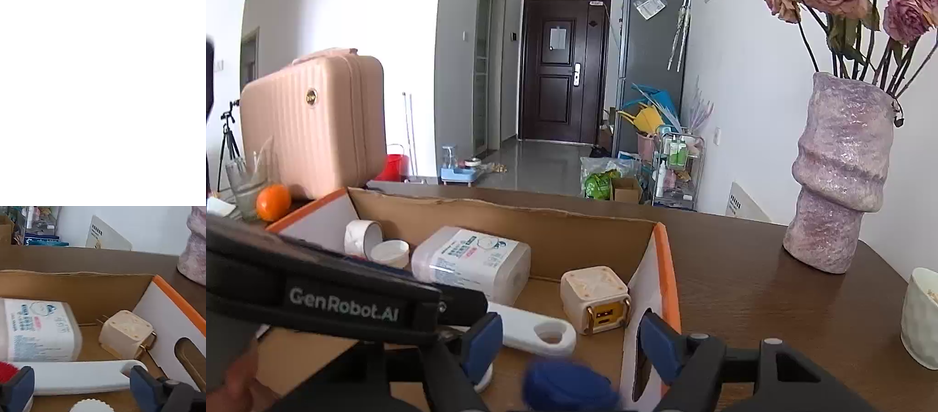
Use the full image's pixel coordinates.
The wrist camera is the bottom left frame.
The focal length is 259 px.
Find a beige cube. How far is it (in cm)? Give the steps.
Position in the image: (126, 333)
Edges: (104, 321), (145, 348)
Span in pixels = √((145 − 104)² + (348 − 321)²) = 49 px
True span ≈ 4.9 cm
Distance from the camera = focal length × true span / span in pixels = 259 × 4.9 / 49 = 25.9 cm
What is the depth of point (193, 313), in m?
0.23
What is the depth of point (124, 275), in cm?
27.3
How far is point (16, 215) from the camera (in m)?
2.04
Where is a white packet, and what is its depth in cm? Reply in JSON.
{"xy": [29, 331], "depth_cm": 20.3}
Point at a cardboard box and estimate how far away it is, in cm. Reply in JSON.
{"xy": [1, 284], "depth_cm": 23.0}
